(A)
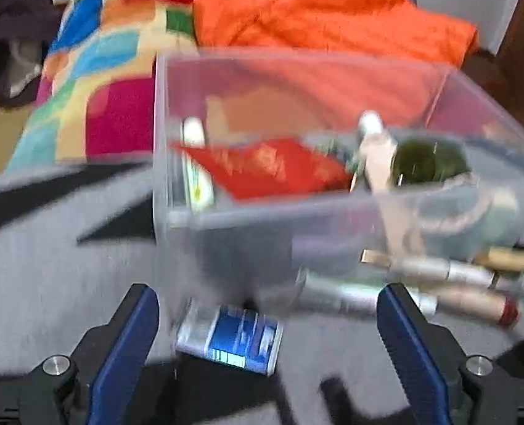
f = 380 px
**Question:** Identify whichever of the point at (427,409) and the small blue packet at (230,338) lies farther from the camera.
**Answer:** The more distant is the small blue packet at (230,338).

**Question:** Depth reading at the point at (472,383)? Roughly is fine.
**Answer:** The camera is 67 mm from the point at (472,383).

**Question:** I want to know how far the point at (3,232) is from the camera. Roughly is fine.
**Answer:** Roughly 207 mm.

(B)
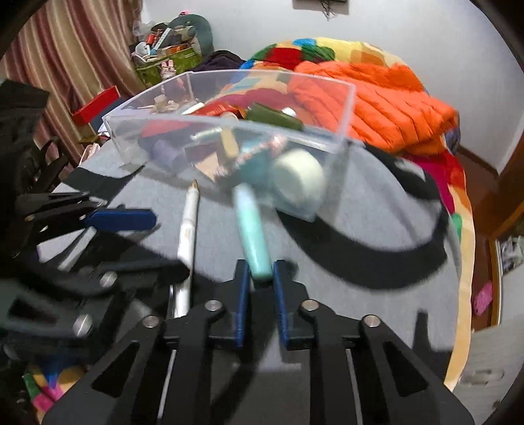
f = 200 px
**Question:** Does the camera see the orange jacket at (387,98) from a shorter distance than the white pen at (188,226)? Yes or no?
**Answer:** No.

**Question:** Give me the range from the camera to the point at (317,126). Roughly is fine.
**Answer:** It's roughly 239 mm from the lens.

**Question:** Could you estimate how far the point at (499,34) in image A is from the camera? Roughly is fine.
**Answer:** Somewhere near 1972 mm.

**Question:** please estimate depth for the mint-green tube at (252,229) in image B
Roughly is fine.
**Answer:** The depth is 130 mm.

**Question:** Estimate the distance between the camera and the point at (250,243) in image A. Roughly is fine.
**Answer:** Its depth is about 162 mm.

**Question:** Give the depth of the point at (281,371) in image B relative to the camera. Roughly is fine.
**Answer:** Approximately 92 mm.

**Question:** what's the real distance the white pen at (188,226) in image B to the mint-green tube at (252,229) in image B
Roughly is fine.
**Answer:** Somewhere around 52 mm.

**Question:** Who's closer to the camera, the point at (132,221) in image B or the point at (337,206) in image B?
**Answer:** The point at (132,221) in image B, I think.

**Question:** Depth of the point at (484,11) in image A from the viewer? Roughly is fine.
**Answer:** 1851 mm or so.

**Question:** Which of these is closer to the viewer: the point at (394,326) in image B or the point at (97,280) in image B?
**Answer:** The point at (97,280) in image B, by the look of it.

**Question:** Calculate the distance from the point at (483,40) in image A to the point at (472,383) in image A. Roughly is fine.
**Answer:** Looks like 2714 mm.

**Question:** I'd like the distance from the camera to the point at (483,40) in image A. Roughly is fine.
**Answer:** The point at (483,40) in image A sits about 2036 mm away.

